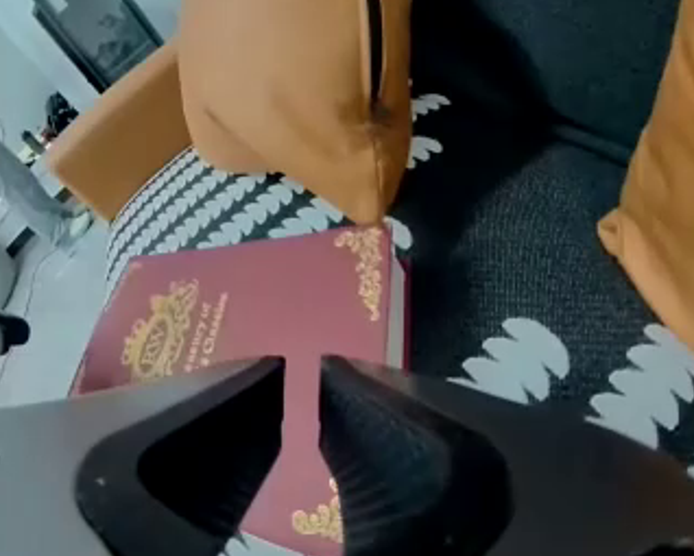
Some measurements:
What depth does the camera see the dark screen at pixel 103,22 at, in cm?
I'd estimate 94.4 cm.
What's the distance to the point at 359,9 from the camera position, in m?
That's 0.162 m.
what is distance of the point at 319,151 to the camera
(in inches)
Maybe 7.6 in.
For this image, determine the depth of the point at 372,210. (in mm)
Roughly 201 mm from the viewpoint.
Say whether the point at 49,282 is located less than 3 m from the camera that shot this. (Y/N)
Y
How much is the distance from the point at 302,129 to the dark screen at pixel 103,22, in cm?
Somewhere around 165.5 cm.
